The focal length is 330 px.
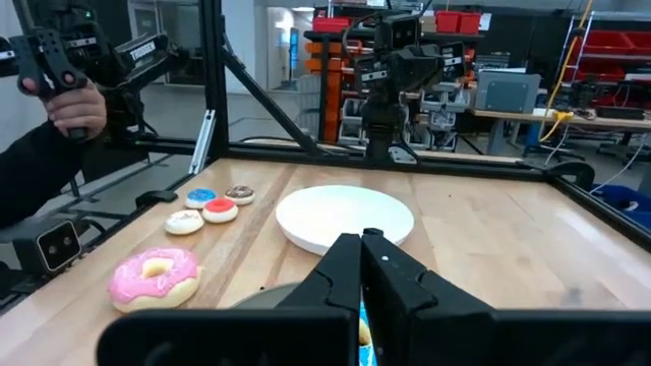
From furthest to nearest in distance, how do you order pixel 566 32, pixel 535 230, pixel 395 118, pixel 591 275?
pixel 566 32 → pixel 395 118 → pixel 535 230 → pixel 591 275

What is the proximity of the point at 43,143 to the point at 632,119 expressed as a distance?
2.991m

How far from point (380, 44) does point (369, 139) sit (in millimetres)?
217

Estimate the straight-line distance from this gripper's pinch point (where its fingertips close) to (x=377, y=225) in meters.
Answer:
0.355

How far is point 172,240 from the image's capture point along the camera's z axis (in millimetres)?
415

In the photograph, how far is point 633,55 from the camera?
3.186 meters

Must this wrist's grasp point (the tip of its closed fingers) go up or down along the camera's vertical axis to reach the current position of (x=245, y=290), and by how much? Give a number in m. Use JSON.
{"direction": "down", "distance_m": 0.089}

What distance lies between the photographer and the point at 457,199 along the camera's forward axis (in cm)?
57.6

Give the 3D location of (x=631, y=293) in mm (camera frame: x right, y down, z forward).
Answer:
(331, 118, 356)

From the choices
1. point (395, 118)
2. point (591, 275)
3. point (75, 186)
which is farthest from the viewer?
point (75, 186)

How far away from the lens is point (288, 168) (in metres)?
0.693

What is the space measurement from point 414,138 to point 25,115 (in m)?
2.383

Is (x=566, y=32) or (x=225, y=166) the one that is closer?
(x=225, y=166)

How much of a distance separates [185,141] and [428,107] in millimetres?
1623

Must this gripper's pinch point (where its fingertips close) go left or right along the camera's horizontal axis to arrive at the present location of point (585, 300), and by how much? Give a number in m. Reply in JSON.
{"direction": "right", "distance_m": 0.260}

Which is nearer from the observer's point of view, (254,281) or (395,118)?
(254,281)

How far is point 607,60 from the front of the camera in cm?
325.3

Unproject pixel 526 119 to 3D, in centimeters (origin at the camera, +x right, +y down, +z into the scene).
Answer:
(119.2, -39.2, 195.5)

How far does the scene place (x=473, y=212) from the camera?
20.70 inches

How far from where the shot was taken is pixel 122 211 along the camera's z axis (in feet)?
7.114

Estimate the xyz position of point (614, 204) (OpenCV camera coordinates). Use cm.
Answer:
(195.5, 13.5, 221.6)

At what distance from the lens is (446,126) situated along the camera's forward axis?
2.048m

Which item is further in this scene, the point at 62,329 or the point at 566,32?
the point at 566,32

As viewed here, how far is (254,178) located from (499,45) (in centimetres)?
358.2

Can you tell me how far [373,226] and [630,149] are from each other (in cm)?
438.9

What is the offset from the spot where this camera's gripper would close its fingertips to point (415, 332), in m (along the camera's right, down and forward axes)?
(0.004, 0.006, -0.054)

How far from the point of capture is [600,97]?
8.219 ft
